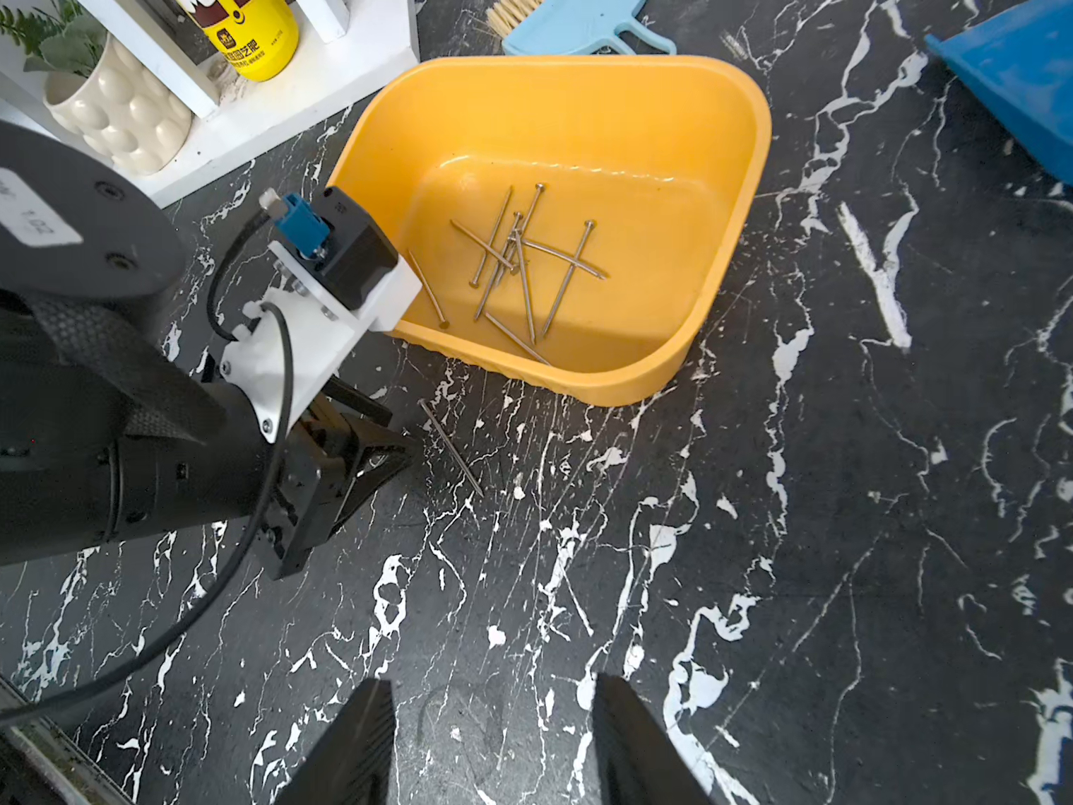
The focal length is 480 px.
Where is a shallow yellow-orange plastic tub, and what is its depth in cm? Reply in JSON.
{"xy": [643, 136], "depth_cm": 27.3}
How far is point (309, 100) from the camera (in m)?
0.429
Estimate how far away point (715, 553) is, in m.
0.231
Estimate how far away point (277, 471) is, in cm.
20.2
